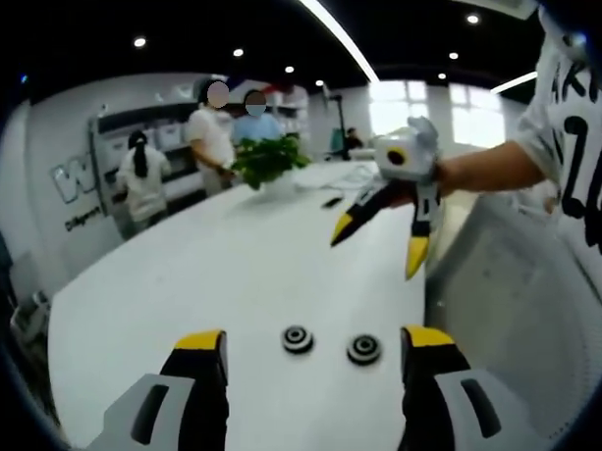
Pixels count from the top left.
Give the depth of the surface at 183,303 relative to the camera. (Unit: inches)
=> ~14 in.
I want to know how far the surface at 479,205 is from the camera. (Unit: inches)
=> ~10 in.
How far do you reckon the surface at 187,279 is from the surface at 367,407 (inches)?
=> ~18 in.
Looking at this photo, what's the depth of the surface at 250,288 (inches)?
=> ~15 in.
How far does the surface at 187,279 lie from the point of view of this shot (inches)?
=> ~17 in.
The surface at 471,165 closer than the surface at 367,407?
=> No.
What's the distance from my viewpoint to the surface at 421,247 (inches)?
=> ~8 in.
